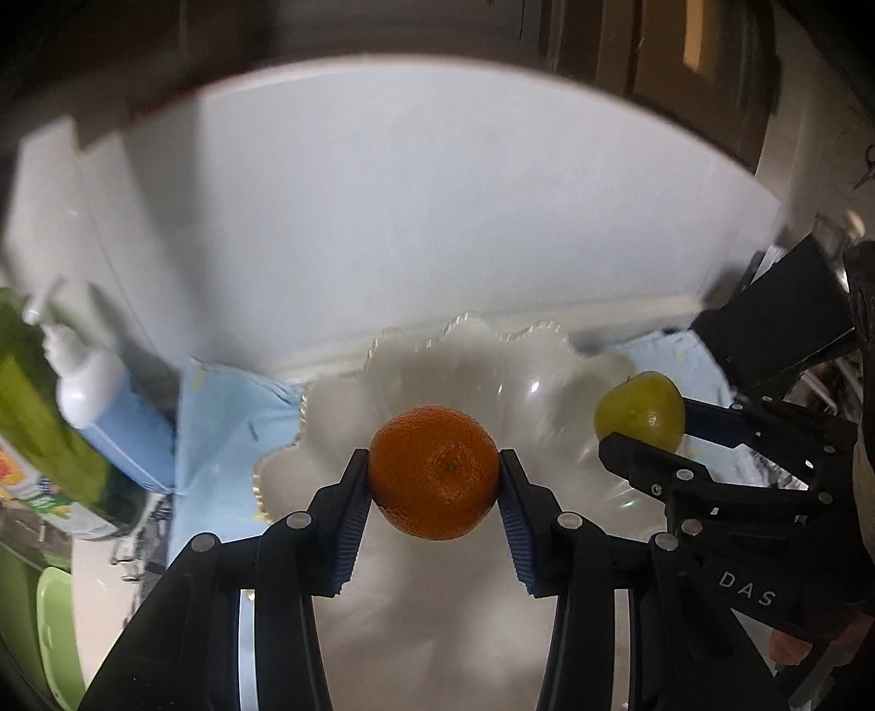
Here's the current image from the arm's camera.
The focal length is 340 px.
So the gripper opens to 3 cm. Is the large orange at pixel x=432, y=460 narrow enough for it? No
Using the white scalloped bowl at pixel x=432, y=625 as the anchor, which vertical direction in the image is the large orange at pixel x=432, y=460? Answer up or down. Up
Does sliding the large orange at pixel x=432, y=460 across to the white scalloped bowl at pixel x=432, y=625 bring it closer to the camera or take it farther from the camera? Farther
